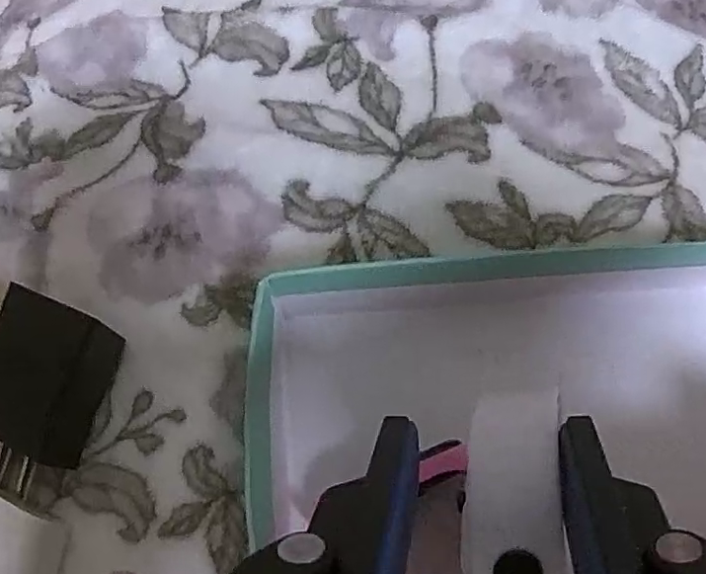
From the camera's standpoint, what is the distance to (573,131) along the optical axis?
0.776ft

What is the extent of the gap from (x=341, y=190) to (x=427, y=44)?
0.086 m

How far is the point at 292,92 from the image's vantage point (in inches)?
9.83

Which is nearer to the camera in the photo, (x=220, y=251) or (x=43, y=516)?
(x=43, y=516)

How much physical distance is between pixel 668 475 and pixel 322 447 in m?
0.116

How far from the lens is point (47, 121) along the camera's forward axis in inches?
9.91

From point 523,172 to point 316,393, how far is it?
4.60 inches

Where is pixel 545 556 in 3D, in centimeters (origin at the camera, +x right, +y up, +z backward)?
(3.5, -5.3, -10.5)

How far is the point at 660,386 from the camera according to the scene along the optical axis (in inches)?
7.47

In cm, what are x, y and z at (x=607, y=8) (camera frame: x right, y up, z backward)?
(12.0, 13.9, -25.6)

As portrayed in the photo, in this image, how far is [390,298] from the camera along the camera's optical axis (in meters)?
0.200

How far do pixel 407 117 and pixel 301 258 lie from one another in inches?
2.94

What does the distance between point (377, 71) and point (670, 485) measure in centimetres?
20.3

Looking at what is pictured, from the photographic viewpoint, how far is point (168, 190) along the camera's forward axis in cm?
23.4

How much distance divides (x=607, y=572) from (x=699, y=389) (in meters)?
0.146

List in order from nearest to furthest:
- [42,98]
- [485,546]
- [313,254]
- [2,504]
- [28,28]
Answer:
[485,546], [2,504], [313,254], [42,98], [28,28]

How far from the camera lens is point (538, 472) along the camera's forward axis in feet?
0.331

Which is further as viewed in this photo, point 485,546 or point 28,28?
point 28,28

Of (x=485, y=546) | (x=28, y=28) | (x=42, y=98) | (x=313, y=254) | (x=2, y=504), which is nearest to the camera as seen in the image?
(x=485, y=546)

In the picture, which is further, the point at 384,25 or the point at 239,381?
the point at 384,25

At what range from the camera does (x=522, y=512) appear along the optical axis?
0.333 feet

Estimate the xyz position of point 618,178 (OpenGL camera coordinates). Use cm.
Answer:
(10.7, 4.5, -22.7)

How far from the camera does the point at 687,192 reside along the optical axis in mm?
223
